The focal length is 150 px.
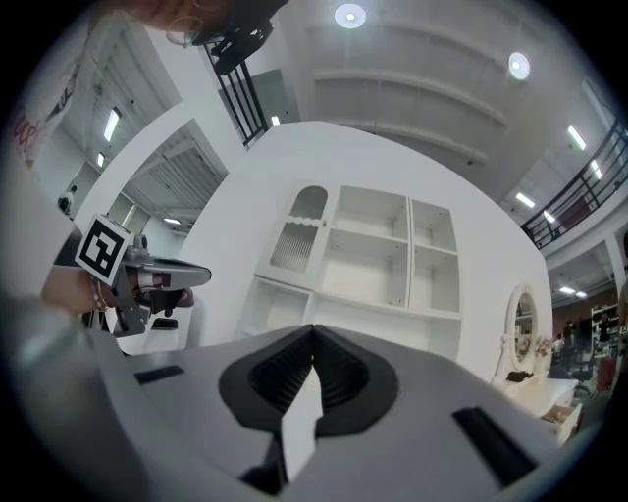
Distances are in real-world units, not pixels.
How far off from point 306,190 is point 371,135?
5.088 feet

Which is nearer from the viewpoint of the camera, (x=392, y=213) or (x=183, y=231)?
(x=392, y=213)

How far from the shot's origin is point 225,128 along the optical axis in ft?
4.22

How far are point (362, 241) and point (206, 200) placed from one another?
11.107 ft

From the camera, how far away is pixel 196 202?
2796 millimetres

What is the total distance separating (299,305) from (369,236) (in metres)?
0.54

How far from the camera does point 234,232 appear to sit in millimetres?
1084

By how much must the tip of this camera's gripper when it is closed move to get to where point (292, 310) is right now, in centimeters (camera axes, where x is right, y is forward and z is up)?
(-12.8, 71.0, -28.3)

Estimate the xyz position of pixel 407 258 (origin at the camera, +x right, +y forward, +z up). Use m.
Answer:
(0.421, 0.617, -0.028)

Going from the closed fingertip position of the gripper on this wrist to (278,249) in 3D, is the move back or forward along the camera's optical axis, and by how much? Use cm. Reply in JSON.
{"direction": "forward", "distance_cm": 59.5}

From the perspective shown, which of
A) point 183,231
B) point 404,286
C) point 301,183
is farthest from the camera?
point 183,231

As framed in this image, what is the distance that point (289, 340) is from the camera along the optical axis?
0.273 ft

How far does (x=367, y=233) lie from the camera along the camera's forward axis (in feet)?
2.27

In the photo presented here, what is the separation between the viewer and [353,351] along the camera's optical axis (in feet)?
0.23

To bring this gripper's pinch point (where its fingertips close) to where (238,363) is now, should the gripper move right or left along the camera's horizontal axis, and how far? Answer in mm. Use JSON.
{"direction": "left", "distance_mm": 29}

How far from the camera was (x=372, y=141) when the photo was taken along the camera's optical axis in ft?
4.84

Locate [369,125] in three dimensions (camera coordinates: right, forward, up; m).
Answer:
(1.596, 3.495, 3.808)

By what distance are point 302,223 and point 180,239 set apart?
17.844ft

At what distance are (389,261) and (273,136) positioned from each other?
227.7cm

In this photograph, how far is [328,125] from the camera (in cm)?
178.4

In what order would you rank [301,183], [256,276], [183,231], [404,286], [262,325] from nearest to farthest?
[404,286]
[256,276]
[262,325]
[301,183]
[183,231]

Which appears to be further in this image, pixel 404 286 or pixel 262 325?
pixel 262 325

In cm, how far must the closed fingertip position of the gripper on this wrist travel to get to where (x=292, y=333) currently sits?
1.7

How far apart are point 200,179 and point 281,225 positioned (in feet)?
8.34

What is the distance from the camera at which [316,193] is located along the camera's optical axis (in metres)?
0.81

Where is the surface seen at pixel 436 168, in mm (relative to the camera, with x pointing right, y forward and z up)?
(1302, 1213, 917)
